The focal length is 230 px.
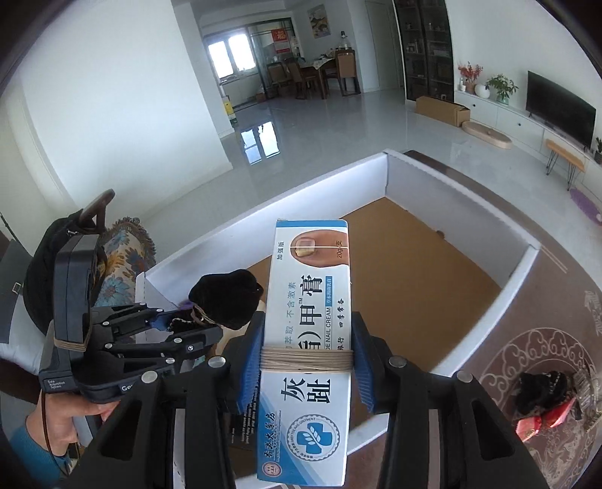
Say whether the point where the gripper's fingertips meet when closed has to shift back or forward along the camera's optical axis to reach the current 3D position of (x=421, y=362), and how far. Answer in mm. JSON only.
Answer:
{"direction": "forward", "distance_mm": 96}

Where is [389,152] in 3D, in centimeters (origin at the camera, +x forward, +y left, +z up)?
(34.8, -14.5, 18.1)

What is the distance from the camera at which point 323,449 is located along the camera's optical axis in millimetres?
77

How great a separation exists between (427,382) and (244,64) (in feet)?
17.602

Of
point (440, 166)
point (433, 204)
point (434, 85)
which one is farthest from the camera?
point (434, 85)

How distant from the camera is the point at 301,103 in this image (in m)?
3.273

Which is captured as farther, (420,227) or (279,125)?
(279,125)

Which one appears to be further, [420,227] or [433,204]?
[420,227]

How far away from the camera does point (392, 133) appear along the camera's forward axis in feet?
6.157

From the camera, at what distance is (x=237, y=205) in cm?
148.1

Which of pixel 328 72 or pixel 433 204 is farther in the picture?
pixel 328 72

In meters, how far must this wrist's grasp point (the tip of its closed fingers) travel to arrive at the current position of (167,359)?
0.104

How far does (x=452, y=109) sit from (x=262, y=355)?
2796 mm

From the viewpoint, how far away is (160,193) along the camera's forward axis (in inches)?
63.58

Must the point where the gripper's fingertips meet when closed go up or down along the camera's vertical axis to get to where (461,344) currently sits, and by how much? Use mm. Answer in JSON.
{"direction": "down", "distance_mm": 31}

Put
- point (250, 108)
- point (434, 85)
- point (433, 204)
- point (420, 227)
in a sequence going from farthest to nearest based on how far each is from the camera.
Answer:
point (250, 108) → point (434, 85) → point (420, 227) → point (433, 204)

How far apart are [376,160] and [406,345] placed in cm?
28.4

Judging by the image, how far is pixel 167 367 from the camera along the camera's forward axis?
0.413ft

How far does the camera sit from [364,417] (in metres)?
0.198

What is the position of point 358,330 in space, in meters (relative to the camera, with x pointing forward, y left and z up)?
(0.096, -0.023, -0.031)

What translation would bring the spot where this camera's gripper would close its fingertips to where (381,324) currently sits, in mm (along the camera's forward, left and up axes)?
(139, -94, -45)

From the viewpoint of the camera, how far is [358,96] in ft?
10.224

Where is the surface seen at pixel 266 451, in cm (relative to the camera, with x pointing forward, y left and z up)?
(7.8, 1.8, -8.8)

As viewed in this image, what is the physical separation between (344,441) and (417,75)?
136.76 inches

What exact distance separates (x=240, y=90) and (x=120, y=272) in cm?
479.7

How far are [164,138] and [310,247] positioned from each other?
1884 mm

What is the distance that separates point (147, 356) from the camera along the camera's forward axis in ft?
0.428
